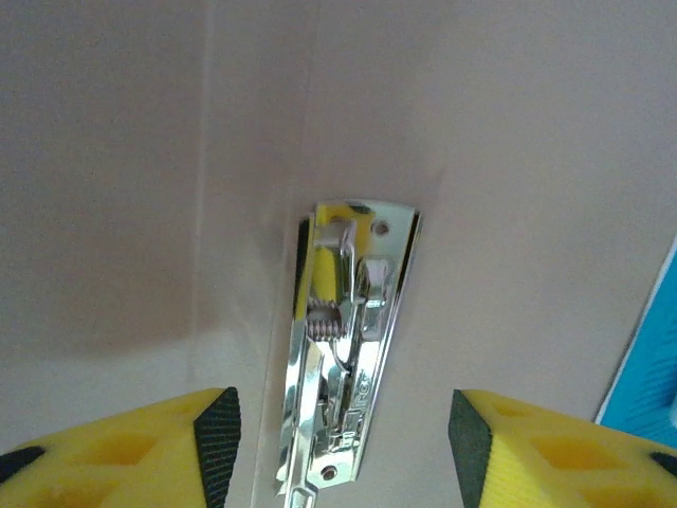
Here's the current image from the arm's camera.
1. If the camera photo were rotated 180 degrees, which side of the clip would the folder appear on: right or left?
right
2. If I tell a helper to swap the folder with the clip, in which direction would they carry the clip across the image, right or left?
left
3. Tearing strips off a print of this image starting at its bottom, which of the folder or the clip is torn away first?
the clip
